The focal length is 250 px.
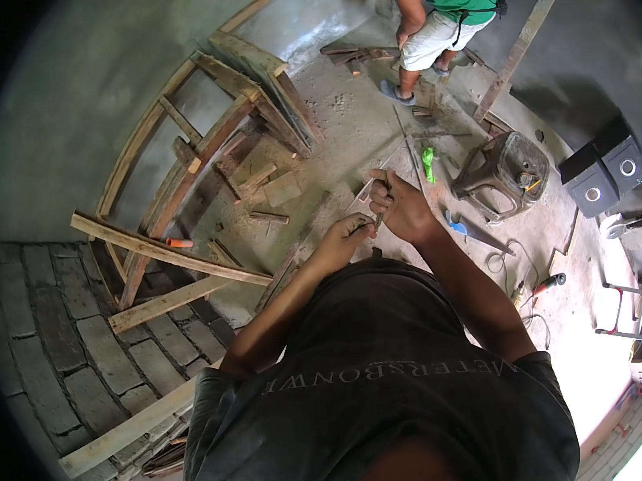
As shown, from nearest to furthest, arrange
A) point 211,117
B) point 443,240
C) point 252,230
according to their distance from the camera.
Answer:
point 443,240 → point 211,117 → point 252,230

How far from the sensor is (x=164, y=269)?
153.2 cm

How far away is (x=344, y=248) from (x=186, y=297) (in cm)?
113.2

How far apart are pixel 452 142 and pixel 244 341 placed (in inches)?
58.68

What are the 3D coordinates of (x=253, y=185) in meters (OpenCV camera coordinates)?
(-0.430, -0.341, 1.480)

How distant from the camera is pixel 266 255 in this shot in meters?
1.509

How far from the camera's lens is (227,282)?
1500mm

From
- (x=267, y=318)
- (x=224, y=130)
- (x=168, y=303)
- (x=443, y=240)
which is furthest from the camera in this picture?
(x=168, y=303)

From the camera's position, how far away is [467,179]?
1102mm

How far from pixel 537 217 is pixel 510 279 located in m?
0.447

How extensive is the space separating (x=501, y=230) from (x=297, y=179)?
1.285 metres

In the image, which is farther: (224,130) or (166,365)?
(166,365)

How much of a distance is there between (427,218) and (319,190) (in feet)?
3.664

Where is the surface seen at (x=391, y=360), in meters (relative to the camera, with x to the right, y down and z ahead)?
(0.074, 0.132, 0.239)

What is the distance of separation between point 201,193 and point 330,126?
982 millimetres

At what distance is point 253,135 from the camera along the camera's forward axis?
60.06 inches

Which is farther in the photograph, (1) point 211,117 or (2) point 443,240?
(1) point 211,117

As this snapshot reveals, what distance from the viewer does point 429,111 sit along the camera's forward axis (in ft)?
4.085

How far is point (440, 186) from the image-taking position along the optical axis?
1.272m

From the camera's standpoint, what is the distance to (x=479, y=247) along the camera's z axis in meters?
1.220

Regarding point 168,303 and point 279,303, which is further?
point 168,303

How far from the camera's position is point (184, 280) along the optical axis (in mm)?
1470

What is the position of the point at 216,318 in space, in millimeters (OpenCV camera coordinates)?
(-700, 504, 1464)
